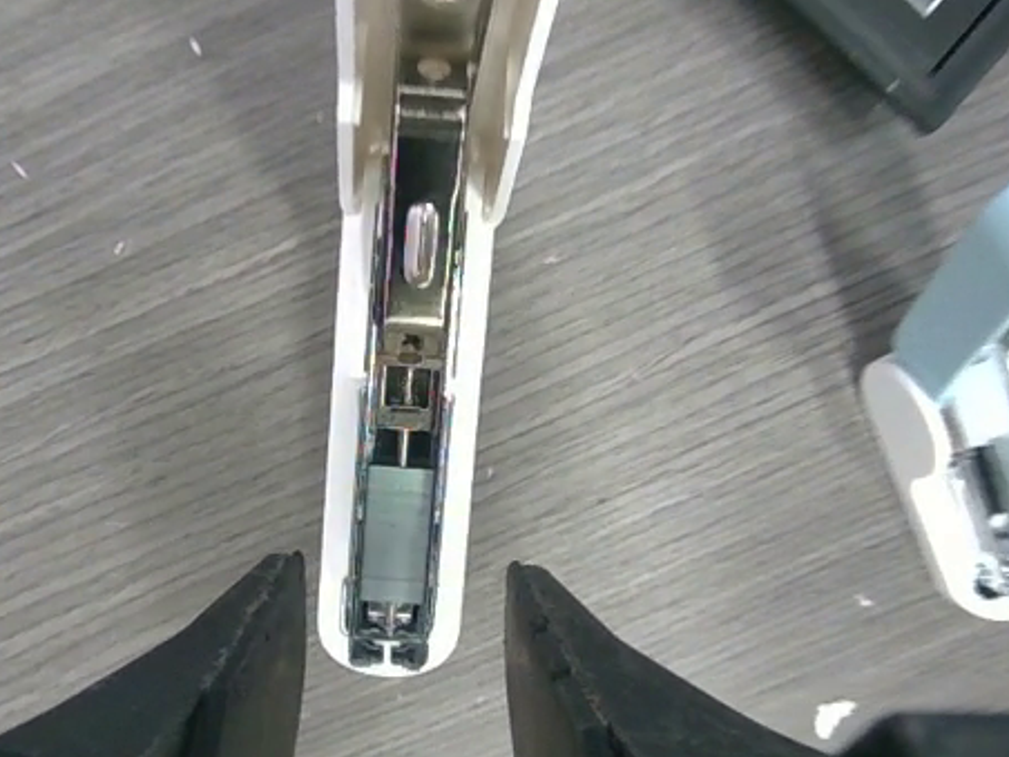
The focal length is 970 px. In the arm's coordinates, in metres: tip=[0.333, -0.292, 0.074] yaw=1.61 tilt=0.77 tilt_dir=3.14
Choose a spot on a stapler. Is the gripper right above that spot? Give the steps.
Stapler: pixel (965, 389)
Going straight down, the gripper lands at: (396, 545)
Error right in the picture ≈ 0.107 m
Error up in the picture ≈ 0.030 m
Picture right, in the arm's axes = (cos(yaw), sin(yaw)) = (cos(1.61), sin(1.61)) = (-0.039, 0.999)
Picture up, in the arm's axes = (-sin(yaw), cos(yaw)) = (-0.999, -0.039)
Move = error right × picture right + error up × picture up = 0.107 × (-0.039, 0.999) + 0.030 × (-0.999, -0.039) = (-0.034, 0.106) m
Goal = tip + move = (0.333, -0.292) + (-0.034, 0.106) = (0.299, -0.186) m
Length of the move = √((-0.034)² + 0.106²) = 0.111 m
Lined up (within 0.02 m)? 0.111 ≥ 0.02, so no
